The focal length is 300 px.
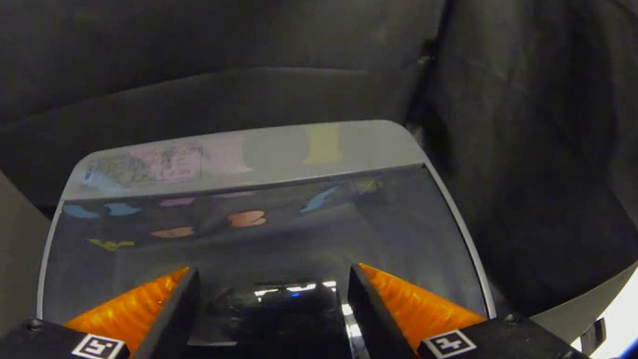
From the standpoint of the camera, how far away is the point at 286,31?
1.944ft

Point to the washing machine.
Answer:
[240,159]

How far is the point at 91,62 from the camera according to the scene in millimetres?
466

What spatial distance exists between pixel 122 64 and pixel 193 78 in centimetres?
17.6

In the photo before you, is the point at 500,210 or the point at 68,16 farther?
the point at 500,210

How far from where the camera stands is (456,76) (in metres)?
0.731

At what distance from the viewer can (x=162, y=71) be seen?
56.6 cm

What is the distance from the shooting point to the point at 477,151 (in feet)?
2.561

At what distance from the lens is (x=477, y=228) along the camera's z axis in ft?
2.853

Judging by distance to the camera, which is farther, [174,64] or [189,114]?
[189,114]

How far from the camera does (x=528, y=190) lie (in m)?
0.659

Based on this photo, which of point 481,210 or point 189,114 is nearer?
point 189,114

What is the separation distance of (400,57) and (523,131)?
414 mm

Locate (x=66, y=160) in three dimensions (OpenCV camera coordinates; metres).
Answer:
(-0.736, -0.039, 0.651)

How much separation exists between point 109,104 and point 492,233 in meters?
1.153

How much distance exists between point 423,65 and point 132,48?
0.787 meters

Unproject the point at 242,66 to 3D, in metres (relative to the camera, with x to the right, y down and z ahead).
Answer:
(-0.173, -0.299, 0.636)

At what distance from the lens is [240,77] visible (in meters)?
0.660
